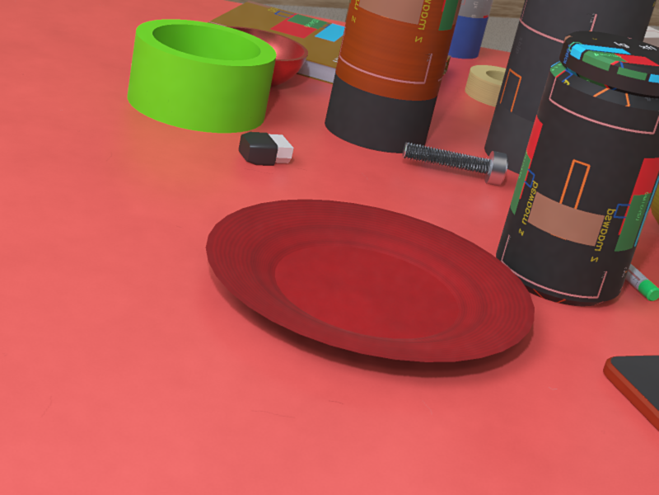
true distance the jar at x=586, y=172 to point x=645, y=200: 4.2 centimetres.
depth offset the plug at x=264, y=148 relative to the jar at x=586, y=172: 12.7 centimetres.
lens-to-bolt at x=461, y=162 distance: 79.8 centimetres.
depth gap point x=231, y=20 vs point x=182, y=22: 16.1 centimetres.
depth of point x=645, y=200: 63.4 centimetres.
